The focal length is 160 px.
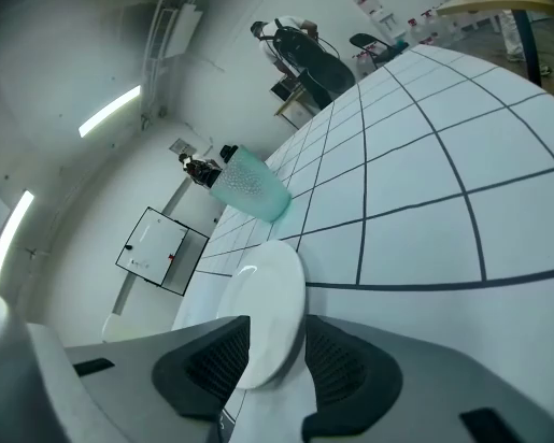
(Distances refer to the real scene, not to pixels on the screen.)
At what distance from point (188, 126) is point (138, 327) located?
15.526 ft

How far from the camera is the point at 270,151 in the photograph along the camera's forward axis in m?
3.85

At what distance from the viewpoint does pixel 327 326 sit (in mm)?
75

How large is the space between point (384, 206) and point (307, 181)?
0.13m

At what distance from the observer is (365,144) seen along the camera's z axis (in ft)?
0.54

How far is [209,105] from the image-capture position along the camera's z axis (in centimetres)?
314.7

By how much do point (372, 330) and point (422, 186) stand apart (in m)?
0.10

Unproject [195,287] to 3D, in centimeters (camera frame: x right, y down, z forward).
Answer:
(-24.8, 19.6, 43.5)

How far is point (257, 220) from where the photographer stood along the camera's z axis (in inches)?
11.75

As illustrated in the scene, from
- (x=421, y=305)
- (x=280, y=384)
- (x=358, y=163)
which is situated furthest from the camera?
(x=358, y=163)

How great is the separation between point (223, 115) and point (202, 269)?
395.6 centimetres

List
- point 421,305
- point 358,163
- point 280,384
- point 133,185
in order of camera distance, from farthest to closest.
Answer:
point 133,185 → point 358,163 → point 280,384 → point 421,305

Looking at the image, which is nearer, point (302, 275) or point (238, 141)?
point (302, 275)

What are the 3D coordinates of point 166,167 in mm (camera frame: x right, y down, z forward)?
(-2461, -1256, 3178)

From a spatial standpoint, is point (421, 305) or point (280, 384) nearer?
point (421, 305)

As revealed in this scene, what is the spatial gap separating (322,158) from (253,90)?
138.82 inches

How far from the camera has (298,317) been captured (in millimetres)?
106

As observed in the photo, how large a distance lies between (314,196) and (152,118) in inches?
193.93

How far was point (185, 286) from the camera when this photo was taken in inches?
110.88

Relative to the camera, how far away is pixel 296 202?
0.718 ft

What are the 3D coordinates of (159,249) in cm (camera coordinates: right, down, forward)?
(-217.3, 49.4, 259.9)

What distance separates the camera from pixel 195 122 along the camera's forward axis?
3.56m

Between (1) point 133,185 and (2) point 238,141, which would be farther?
(2) point 238,141
